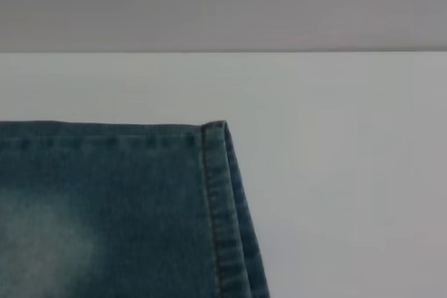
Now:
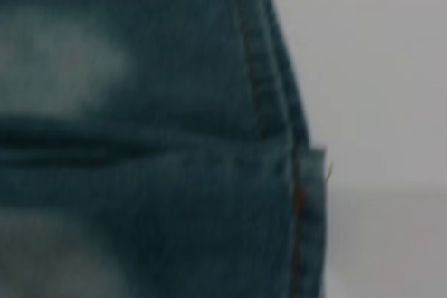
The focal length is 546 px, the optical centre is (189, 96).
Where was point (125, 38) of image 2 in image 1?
[96, 222]
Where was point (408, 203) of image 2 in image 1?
out of view
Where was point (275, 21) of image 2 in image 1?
[243, 202]
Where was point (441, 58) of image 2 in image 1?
[404, 243]
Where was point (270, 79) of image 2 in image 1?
[237, 268]
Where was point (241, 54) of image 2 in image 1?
[209, 240]
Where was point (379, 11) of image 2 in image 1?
[343, 191]
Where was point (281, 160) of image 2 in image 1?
out of view
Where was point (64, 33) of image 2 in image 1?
[37, 217]
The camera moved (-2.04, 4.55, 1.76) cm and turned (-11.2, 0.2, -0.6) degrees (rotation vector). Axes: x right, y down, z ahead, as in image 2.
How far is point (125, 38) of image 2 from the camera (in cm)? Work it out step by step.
In image 1: (96, 222)
Lens distortion: small
Without the rotation = (96, 222) rotated by (11.2, -0.2, 0.6) degrees = (96, 112)
Parallax in y = 112 - 38 = 74 px
Pixels from centre = 112 - 96 = 16 px
Depth = (focal length · move down - pixels from centre · move ahead) / parallax = (546 · 4.55 - 16 · 1.76) / 74 = (2484.3 - 28.16) / 74 = 2456.14 / 74 = 33.2 cm
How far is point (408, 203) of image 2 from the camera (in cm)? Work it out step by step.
In image 1: out of view, so can't triangulate
Estimated depth ≈ 27.3 cm
